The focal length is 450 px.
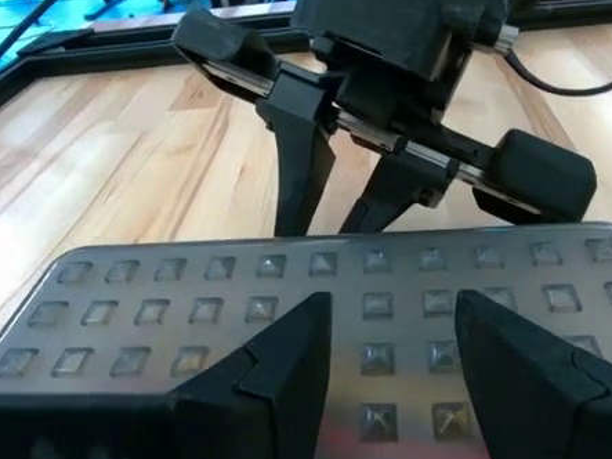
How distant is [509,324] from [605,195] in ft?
0.622

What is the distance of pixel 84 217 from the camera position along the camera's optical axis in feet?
0.955

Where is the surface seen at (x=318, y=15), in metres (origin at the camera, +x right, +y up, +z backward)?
(0.005, 0.077, -0.162)

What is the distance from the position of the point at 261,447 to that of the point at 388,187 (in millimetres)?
141

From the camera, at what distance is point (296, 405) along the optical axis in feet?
0.229

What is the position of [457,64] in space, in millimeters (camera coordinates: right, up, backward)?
(58, 63, -165)

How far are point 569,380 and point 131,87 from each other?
0.453m

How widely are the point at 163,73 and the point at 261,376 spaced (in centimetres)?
44.2

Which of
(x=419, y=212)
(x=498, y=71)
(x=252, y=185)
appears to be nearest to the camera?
(x=419, y=212)

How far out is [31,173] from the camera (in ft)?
1.134

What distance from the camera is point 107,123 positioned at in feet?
1.273

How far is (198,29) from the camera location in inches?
7.67

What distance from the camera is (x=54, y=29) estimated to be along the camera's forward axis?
55.5 cm

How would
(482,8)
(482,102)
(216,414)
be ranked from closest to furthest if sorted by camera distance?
1. (216,414)
2. (482,8)
3. (482,102)

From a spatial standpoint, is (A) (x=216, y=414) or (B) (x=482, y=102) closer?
(A) (x=216, y=414)

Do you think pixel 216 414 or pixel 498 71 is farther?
pixel 498 71

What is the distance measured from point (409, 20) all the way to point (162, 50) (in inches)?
15.06

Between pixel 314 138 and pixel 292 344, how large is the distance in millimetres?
127

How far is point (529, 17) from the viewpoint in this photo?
0.399 meters

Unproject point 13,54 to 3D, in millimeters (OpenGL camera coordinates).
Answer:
(-311, 187, -515)

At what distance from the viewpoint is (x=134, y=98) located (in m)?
0.416

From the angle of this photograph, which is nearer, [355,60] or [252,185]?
[355,60]

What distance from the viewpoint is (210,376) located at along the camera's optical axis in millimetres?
67
